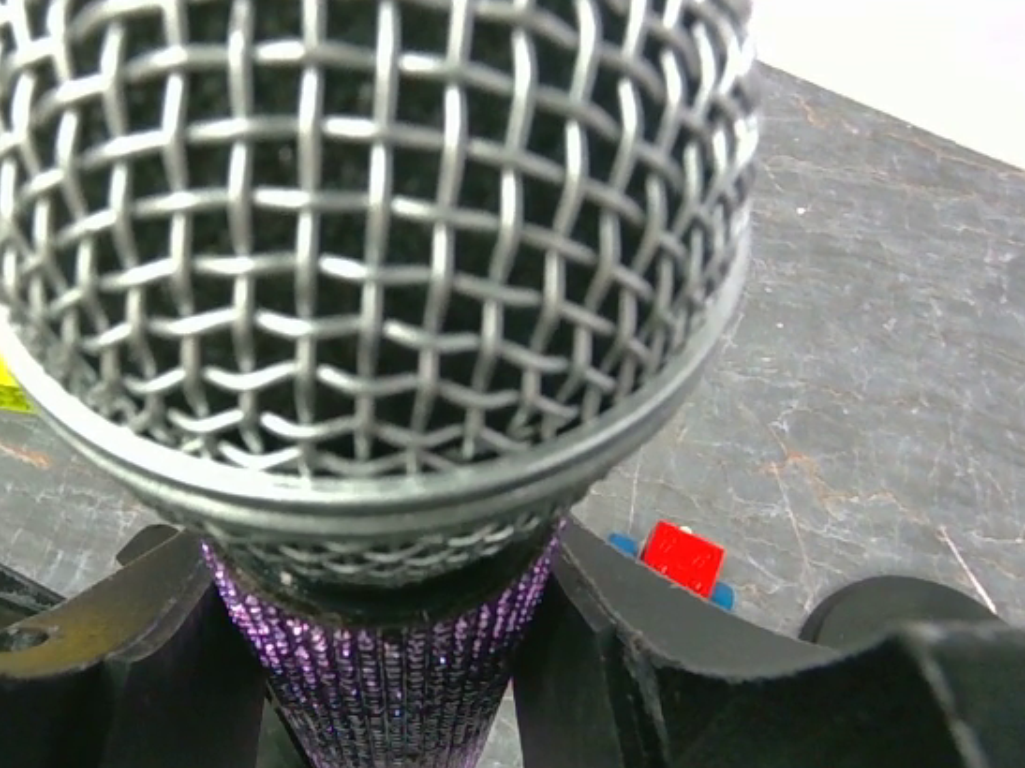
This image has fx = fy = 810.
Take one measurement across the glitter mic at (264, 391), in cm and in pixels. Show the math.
Actual size ≈ 5.1 cm
Edges: (27, 391), (684, 391)
Size in pixels = 684 - 27 = 657 px
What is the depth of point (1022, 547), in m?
0.414
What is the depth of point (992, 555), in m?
0.412
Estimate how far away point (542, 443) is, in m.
0.061
